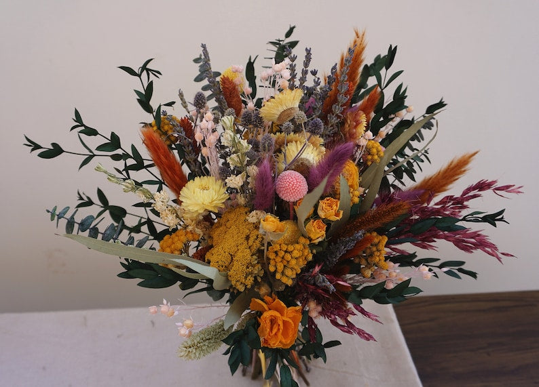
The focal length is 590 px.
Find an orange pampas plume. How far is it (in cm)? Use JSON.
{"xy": [351, 72], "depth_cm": 56.8}
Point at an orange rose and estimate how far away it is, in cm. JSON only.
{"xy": [276, 322], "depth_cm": 52.0}
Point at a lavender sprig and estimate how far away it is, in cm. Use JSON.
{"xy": [213, 81], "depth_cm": 56.7}
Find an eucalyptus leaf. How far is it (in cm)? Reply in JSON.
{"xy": [154, 257], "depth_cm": 51.3}
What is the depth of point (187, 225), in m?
0.579
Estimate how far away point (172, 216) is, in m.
0.563
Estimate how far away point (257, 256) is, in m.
0.545
